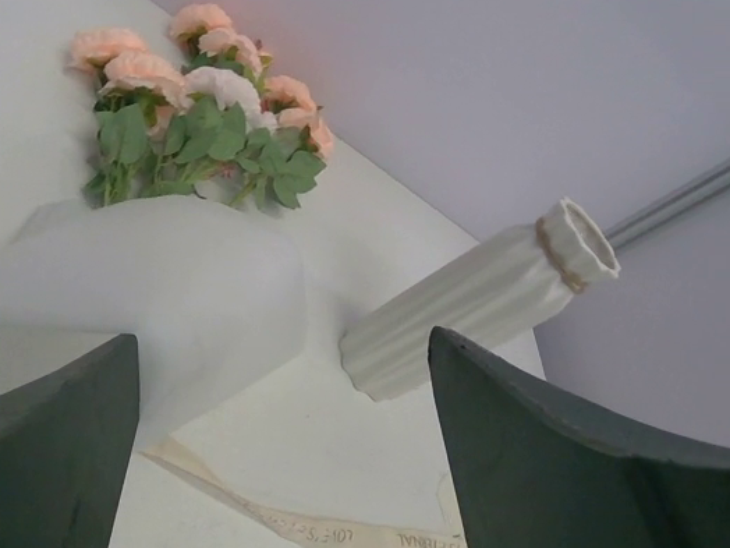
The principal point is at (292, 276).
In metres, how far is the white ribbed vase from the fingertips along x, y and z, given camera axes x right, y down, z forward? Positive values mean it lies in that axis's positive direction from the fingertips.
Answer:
(0.166, -0.013, 0.257)
